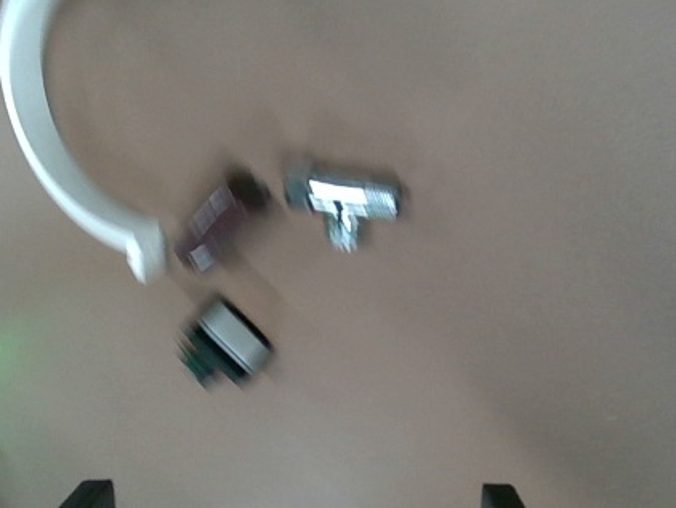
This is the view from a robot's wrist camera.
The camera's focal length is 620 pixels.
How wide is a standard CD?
A standard CD is 12 cm across.
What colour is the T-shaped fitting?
The T-shaped fitting is shiny silver.
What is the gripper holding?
The gripper isn't holding anything.
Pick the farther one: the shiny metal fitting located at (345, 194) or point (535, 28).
The shiny metal fitting located at (345, 194) is further away.
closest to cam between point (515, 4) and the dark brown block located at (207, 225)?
Point (515, 4), by the look of it.
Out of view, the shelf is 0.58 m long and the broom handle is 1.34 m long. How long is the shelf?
0.58 m
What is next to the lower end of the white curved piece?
A small dark brown object is next to it.
